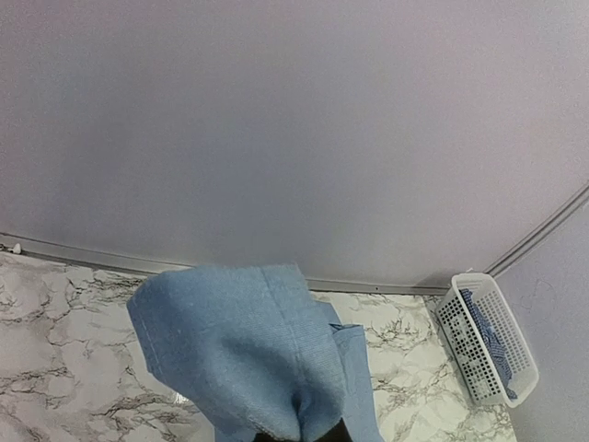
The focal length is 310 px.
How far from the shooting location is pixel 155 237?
0.419 m

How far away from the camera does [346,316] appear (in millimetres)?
579

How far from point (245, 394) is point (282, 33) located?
0.912 ft

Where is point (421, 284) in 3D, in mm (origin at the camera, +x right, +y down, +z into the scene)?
(313, 147, 755)

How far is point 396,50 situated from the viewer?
27.3 centimetres

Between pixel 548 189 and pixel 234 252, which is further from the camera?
pixel 548 189

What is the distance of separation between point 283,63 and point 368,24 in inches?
3.59

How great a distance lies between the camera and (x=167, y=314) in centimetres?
7.9

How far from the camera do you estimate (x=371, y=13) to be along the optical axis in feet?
0.783

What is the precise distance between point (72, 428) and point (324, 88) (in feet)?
1.598

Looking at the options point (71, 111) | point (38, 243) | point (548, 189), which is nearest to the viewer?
point (71, 111)

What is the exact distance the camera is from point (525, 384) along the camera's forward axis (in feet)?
1.906

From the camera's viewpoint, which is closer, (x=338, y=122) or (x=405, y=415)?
(x=338, y=122)

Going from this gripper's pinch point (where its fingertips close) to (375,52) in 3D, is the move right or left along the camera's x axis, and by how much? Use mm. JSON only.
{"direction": "right", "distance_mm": 74}

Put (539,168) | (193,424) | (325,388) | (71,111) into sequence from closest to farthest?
1. (325,388)
2. (71,111)
3. (193,424)
4. (539,168)

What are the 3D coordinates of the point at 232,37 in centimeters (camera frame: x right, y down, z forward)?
(-6.0, -16.9, 23.7)

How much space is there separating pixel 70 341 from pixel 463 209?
0.671 metres

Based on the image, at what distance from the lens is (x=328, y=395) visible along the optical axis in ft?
0.246

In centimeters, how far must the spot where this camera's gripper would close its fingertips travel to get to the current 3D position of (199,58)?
27.4

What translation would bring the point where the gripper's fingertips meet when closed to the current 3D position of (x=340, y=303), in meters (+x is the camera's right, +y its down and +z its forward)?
(0.077, 0.095, 0.498)

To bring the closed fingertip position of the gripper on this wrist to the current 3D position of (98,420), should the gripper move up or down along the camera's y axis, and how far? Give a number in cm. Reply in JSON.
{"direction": "down", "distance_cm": 18.2}

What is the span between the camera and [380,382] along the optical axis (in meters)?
0.511

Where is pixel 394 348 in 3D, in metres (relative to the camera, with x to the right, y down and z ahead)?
(0.192, 0.247, 0.581)

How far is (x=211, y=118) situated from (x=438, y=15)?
260 mm

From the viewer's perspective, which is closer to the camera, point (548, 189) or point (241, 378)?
point (241, 378)

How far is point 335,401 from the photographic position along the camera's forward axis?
73 mm

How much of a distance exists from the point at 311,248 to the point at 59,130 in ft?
1.336
